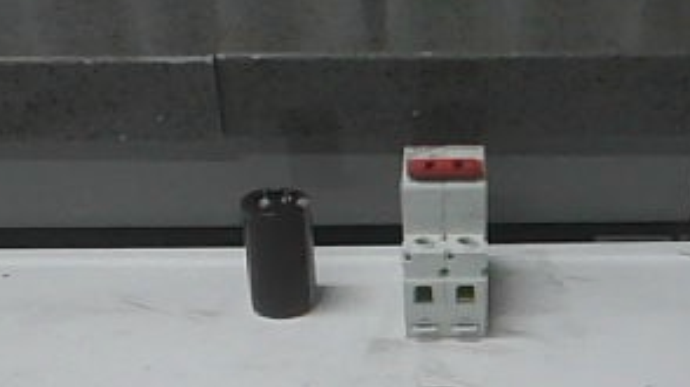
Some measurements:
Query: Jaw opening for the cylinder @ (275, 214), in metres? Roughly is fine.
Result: 0.03 metres
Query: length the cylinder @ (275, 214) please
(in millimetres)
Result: 57 millimetres
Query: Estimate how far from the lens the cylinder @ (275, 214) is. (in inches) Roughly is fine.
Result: 19 inches
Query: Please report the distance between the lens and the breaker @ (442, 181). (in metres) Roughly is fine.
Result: 0.47 metres
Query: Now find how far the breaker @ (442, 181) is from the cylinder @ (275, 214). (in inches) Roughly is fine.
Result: 3 inches
